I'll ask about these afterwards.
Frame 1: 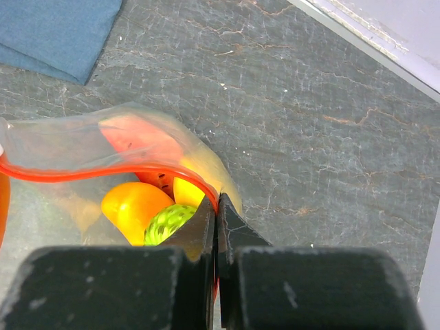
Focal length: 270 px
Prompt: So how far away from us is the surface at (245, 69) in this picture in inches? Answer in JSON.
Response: {"result_in": 17.0}

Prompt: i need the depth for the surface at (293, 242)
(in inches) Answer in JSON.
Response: {"result_in": 16.4}

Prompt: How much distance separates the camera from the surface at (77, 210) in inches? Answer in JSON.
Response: {"result_in": 13.4}

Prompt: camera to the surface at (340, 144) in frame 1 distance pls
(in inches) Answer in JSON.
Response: {"result_in": 18.3}

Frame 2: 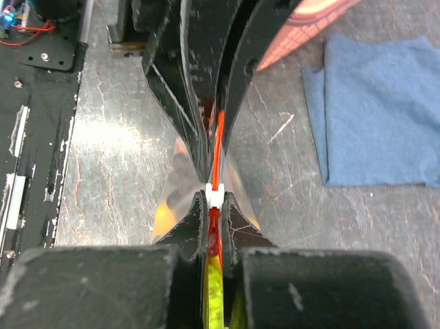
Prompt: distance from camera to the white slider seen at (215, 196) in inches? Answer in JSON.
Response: {"result_in": 5.2}

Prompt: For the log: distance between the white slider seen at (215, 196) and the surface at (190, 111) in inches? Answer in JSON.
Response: {"result_in": 2.1}

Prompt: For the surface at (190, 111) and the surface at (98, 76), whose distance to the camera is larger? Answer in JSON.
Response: {"result": "surface at (98, 76)"}

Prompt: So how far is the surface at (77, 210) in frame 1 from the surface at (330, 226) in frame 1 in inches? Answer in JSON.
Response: {"result_in": 14.9}

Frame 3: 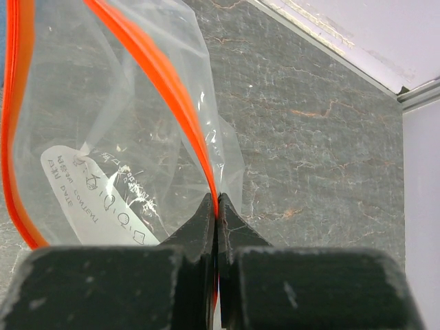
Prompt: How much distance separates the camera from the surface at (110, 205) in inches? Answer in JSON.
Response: {"result_in": 11.6}

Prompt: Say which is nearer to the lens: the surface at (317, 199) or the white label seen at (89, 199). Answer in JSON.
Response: {"result": "white label seen at (89, 199)"}

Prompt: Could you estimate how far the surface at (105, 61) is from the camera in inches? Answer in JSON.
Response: {"result_in": 12.7}

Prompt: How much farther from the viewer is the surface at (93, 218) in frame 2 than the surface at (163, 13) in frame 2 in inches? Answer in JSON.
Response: {"result_in": 10.1}

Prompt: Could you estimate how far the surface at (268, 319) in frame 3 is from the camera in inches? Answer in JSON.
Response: {"result_in": 1.1}

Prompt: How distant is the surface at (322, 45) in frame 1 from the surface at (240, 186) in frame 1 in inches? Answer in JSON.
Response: {"result_in": 11.9}

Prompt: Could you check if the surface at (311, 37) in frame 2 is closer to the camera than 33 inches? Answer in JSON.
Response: {"result": true}

